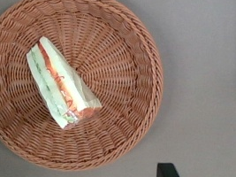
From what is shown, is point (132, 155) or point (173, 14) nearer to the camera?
point (173, 14)

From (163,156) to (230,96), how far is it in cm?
16.0

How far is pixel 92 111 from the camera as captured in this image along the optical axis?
1.729ft

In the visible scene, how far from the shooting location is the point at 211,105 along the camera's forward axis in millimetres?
615

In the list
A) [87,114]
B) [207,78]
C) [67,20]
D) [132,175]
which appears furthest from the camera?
[132,175]

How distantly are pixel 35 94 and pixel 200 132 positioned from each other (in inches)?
11.79

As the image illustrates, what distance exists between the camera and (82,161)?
0.578 meters

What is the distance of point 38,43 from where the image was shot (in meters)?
0.537

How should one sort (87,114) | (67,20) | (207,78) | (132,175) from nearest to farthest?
(87,114) → (67,20) → (207,78) → (132,175)

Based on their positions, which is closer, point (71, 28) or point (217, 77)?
point (71, 28)

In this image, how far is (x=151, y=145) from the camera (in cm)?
63.0

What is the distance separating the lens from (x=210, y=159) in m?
0.643

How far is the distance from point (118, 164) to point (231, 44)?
0.289 meters

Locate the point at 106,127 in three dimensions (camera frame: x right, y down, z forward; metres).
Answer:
(-0.020, 0.066, 0.598)

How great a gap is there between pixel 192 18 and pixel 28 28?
275 millimetres

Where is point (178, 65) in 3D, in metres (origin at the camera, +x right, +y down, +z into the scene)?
(0.104, -0.040, 0.593)

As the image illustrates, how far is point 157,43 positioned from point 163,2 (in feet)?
0.225

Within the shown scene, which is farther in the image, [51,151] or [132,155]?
[132,155]

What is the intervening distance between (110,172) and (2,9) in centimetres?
34.5

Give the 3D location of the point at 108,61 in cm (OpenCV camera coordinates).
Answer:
(-1.7, -4.6, 57.2)

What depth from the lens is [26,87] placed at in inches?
22.59

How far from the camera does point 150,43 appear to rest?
52.4 cm

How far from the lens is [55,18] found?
54.6 centimetres
